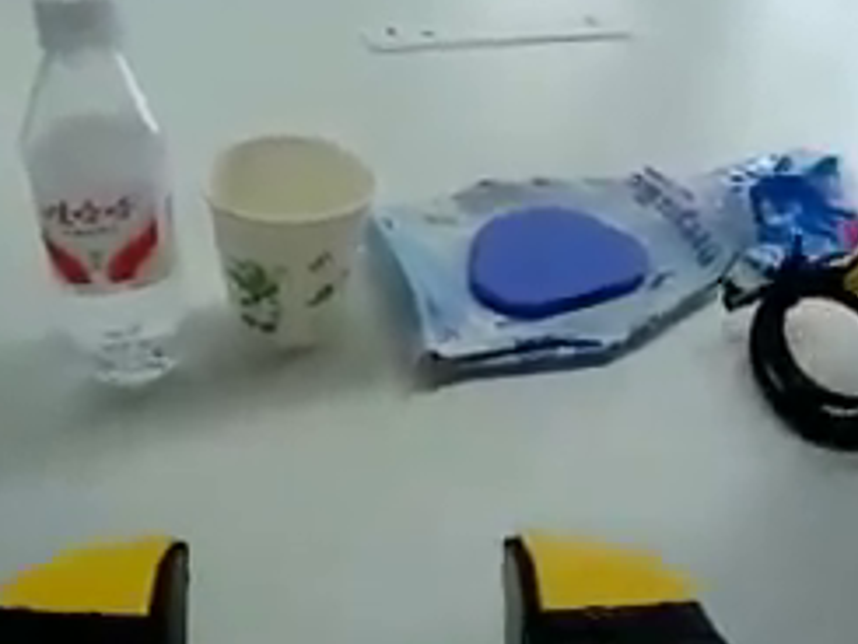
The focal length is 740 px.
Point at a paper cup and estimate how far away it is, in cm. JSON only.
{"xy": [292, 194], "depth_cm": 33.6}
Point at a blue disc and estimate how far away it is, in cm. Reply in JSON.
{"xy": [548, 260], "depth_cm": 38.4}
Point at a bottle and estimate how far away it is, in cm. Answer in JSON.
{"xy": [96, 155], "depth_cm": 24.5}
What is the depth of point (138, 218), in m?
0.263
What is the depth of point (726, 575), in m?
0.244
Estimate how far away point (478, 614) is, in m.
0.236
